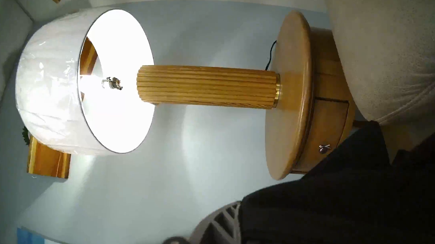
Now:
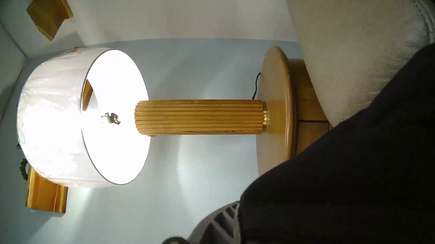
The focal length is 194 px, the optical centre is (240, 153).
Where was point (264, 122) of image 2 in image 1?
[276, 96]
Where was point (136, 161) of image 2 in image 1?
[138, 129]
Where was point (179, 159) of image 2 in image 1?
[184, 130]
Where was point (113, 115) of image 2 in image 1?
[114, 80]
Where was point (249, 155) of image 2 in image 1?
[257, 130]
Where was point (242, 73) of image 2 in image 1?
[256, 41]
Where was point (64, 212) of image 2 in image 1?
[67, 178]
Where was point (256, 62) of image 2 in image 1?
[272, 30]
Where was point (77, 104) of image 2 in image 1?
[74, 68]
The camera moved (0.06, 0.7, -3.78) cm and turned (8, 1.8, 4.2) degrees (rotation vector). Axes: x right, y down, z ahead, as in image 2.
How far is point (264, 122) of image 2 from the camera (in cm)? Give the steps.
In image 1: (276, 96)
Lens distortion: small
With the camera's turn undone = (276, 96) rotated by (-8, -1.8, -4.2) degrees = (266, 122)
Shift in x = 266 - 264 = 2 px, too small to triangulate
Estimated depth ≈ 62.4 cm
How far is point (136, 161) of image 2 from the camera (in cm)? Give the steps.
In image 1: (138, 129)
Lens distortion: small
With the camera's turn undone = (138, 129) rotated by (-8, -1.8, -4.2) degrees = (130, 164)
Shift in x = 130 - 136 = -6 px, too small to triangulate
Estimated depth ≈ 78.7 cm
